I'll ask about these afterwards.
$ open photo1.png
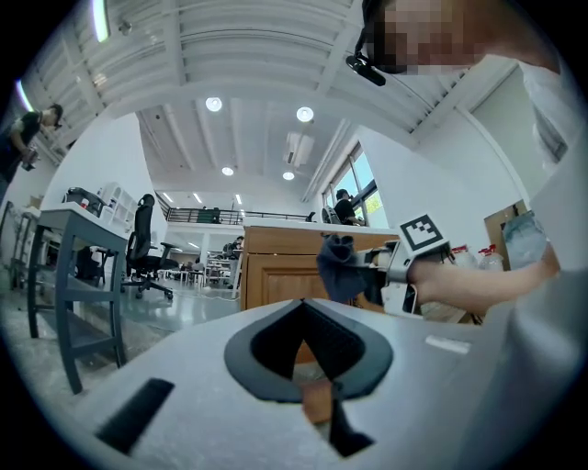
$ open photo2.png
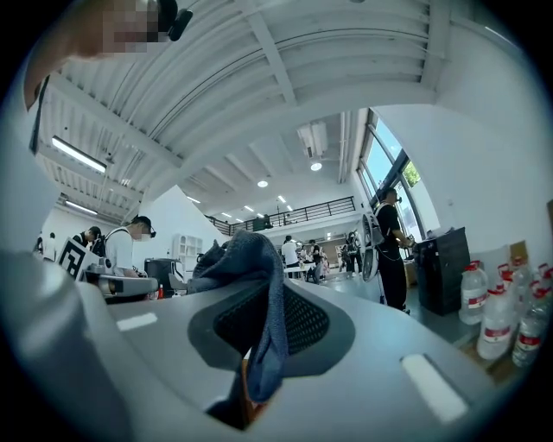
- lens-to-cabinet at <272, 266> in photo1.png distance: 34 cm
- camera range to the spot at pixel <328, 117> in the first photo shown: 398 cm
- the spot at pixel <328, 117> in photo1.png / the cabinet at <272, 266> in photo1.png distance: 566 cm
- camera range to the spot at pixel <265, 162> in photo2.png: 659 cm
